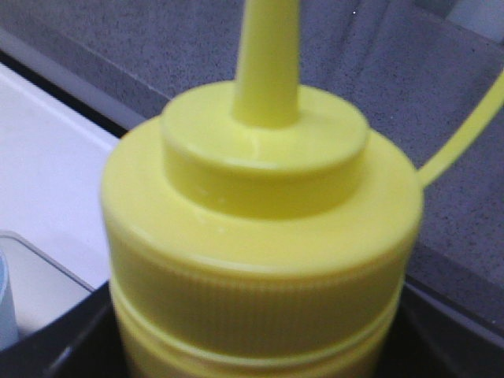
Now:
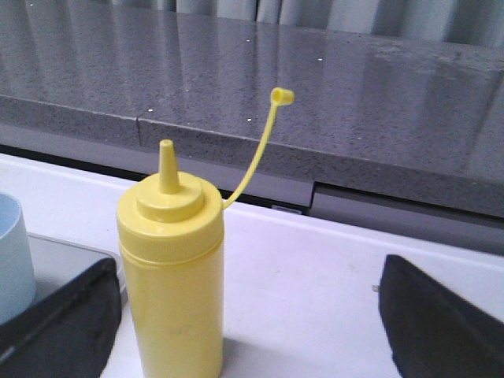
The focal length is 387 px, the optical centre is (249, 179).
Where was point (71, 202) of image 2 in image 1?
[93, 185]
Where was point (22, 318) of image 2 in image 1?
on the gripper
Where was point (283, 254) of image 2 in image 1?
hidden
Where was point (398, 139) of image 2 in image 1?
out of view
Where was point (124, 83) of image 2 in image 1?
[195, 44]
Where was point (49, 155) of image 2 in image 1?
[85, 105]
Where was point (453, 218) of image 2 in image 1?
out of view
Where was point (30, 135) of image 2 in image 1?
[68, 75]
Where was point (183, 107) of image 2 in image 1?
hidden
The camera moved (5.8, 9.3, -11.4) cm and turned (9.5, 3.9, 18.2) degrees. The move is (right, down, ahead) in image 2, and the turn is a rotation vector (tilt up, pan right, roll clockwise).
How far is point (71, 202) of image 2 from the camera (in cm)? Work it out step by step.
In image 1: (93, 185)
Lens distortion: small
With the camera's turn undone = (93, 185) rotated by (-9.5, -3.9, -18.2) degrees = (78, 306)
Shift in y = 306 - 202 = 104 px
Pixels from centre = 306 - 179 = 127 px
Depth = (focal length * move down - pixels from centre * move ahead) / shift = (387 * 9.3 - 127 * (-11.4)) / 104 = (3599.1 - (-1447.8)) / 104 = 5046.9 / 104 = 48.5 cm
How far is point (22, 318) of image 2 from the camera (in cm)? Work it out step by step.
In image 1: it moves with the camera, so can't triangulate
Depth ≈ 8.0 cm
